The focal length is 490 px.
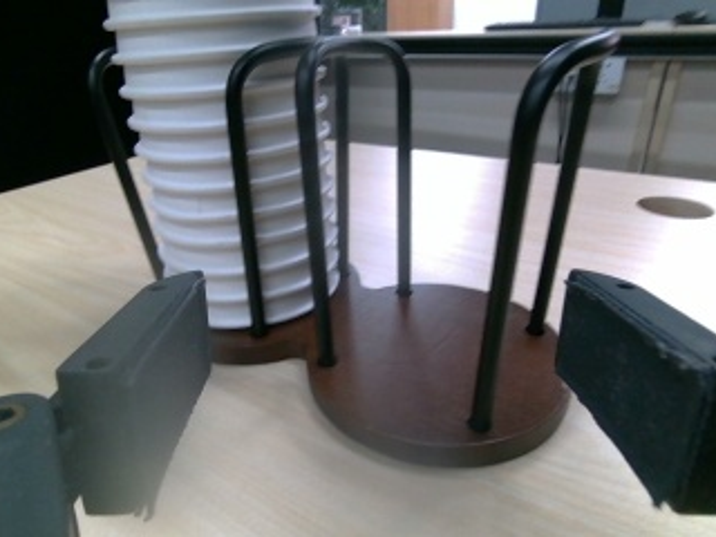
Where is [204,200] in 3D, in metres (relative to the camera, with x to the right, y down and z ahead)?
(-0.061, -0.027, 0.192)

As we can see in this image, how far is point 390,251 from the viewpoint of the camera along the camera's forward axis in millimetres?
322

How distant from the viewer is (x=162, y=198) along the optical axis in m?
0.201

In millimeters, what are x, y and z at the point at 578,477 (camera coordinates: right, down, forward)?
(71, 67, 158)

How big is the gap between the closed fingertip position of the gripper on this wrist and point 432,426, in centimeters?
7.4

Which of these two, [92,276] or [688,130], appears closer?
[92,276]

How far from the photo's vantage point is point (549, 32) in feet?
3.603

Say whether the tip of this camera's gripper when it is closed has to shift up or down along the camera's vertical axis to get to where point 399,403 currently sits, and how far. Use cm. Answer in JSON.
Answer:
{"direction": "down", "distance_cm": 4.3}

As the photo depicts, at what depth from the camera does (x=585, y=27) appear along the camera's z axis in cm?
148.8

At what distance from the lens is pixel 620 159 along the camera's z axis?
1365 millimetres

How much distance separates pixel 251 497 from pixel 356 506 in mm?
34

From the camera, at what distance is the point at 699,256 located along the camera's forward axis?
0.299 meters

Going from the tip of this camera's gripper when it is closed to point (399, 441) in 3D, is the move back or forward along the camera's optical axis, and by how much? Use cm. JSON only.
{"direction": "forward", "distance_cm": 4.9}

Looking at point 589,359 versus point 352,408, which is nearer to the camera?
point 589,359

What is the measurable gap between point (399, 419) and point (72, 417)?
12.1cm

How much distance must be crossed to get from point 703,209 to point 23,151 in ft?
3.879

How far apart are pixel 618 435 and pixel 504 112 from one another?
1512 mm

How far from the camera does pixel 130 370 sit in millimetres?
66

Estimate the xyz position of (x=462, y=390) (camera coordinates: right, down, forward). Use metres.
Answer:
(0.038, 0.045, 0.181)

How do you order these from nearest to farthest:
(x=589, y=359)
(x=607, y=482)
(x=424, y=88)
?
(x=589, y=359) < (x=607, y=482) < (x=424, y=88)

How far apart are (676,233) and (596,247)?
6.4 cm

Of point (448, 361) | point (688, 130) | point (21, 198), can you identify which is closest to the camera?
point (448, 361)

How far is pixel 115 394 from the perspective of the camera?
65mm

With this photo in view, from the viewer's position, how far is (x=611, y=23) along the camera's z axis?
5.038 feet

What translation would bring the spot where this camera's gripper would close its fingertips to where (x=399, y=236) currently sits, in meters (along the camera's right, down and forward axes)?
(0.014, -0.022, 0.117)

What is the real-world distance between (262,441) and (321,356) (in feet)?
0.127
